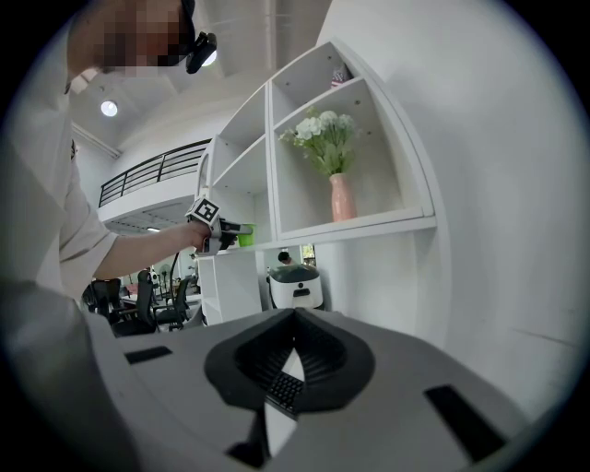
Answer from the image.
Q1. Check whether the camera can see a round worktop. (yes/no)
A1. No

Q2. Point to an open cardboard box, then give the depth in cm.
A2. Not in this picture

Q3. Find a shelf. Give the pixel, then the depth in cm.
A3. (369,222), 19.1 cm

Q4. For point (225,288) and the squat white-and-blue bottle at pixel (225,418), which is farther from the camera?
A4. No squat white-and-blue bottle visible

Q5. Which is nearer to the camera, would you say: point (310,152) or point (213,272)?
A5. Point (310,152)

